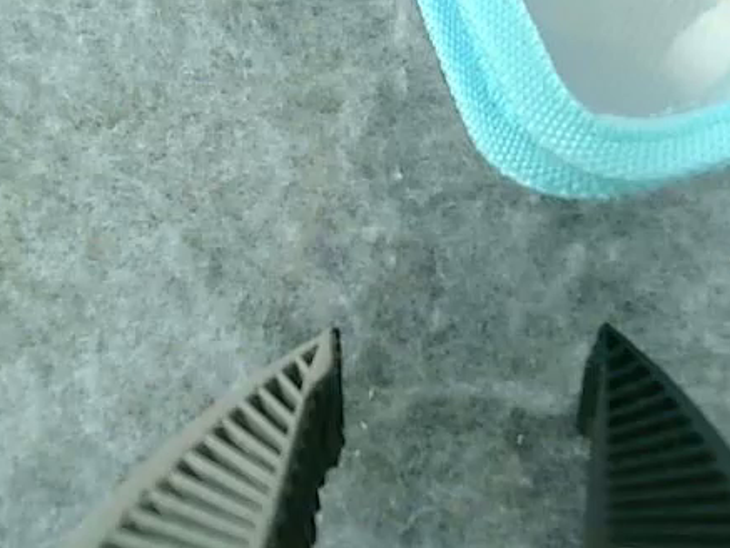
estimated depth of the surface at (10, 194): 16.0 centimetres.
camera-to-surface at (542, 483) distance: 13.5 centimetres.
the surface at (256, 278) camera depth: 15.0 centimetres.
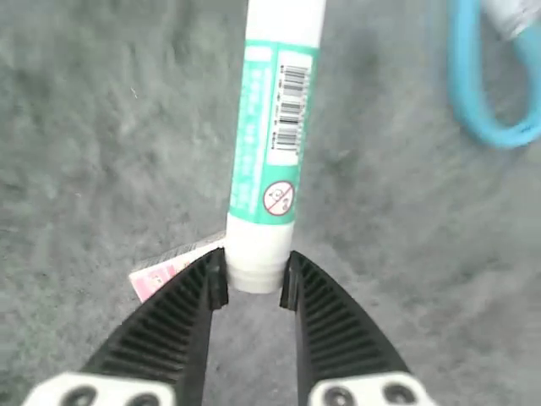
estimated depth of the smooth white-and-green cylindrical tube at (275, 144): 11.2 centimetres.
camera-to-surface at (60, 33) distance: 16.5 centimetres.
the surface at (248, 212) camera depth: 11.9 centimetres.
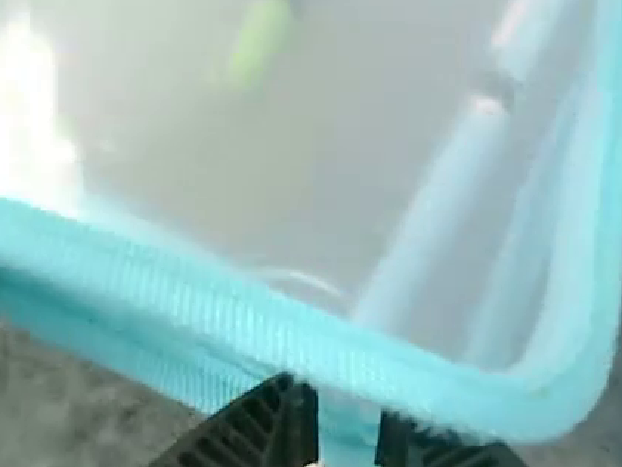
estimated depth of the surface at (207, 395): 14.8 centimetres.
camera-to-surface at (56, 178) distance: 20.4 centimetres.
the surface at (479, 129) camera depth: 20.7 centimetres.
